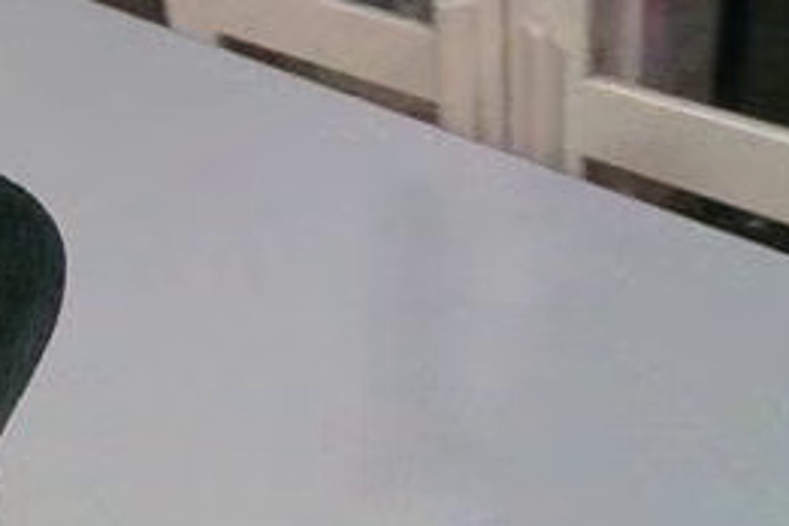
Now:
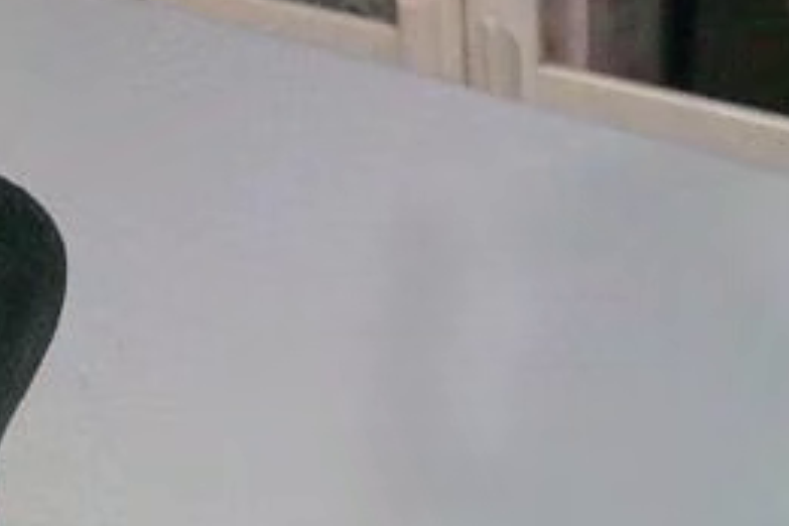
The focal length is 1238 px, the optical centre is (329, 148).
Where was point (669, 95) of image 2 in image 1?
[730, 118]
